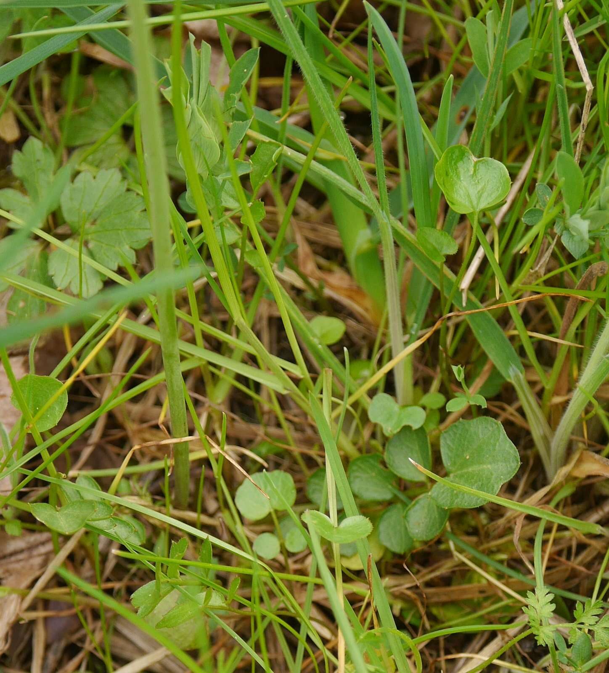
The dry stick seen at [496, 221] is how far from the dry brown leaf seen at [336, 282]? 46 millimetres
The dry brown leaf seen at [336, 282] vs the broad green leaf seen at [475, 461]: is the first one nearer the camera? No.
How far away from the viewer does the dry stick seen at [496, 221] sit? Roughly 232 millimetres from the viewpoint.
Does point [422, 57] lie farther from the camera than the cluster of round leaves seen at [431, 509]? Yes.
